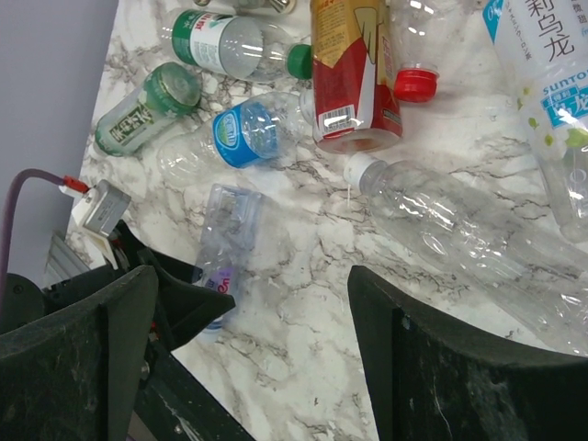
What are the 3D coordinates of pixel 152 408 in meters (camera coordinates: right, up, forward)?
(-0.204, -0.271, 0.558)

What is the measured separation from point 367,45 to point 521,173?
15.3 centimetres

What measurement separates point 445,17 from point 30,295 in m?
0.397

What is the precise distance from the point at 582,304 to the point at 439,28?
9.54 inches

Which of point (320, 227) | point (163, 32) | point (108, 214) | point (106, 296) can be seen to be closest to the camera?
point (106, 296)

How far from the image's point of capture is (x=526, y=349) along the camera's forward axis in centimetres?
7.6

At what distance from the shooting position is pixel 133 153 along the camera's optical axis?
61.0cm

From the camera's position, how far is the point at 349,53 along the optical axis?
321 mm

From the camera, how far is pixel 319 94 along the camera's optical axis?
33.9 cm

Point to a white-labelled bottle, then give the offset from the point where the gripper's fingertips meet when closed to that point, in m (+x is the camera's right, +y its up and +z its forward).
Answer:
(579, 101), offset (0.179, 0.088, 0.089)

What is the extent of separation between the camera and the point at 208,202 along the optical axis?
1.655 feet

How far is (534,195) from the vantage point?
0.994 ft

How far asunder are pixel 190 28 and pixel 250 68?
87 millimetres

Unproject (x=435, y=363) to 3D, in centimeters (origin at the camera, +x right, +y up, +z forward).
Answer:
(2.6, -2.7, 7.5)

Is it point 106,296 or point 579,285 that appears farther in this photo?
point 579,285

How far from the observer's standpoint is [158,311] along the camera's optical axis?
0.344m

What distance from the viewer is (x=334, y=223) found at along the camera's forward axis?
1.310ft

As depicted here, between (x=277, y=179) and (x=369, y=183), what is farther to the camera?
(x=277, y=179)
